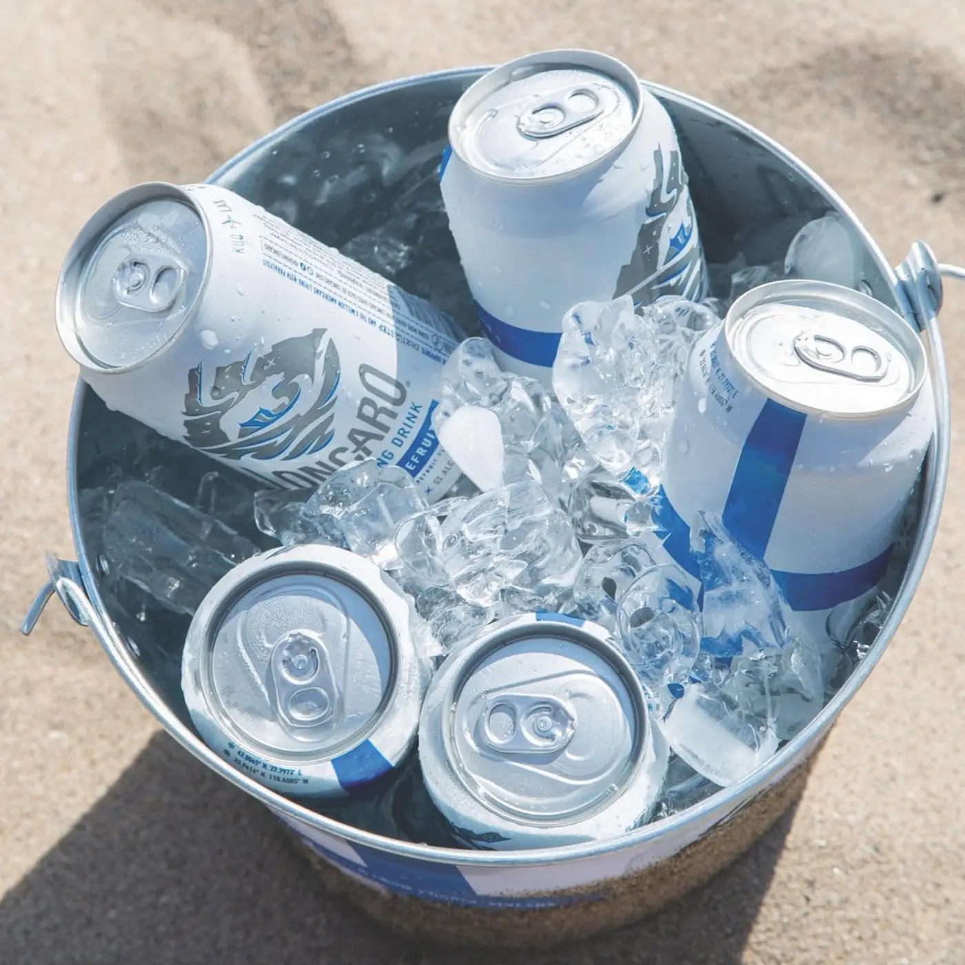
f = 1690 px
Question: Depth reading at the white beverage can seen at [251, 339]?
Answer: Approximately 0.462 m.

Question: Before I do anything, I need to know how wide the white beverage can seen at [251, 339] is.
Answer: Approximately 0.067 m.

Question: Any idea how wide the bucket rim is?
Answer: Approximately 0.216 m.

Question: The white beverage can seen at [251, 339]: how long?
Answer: Approximately 0.125 m.

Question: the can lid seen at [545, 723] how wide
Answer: Approximately 0.053 m.

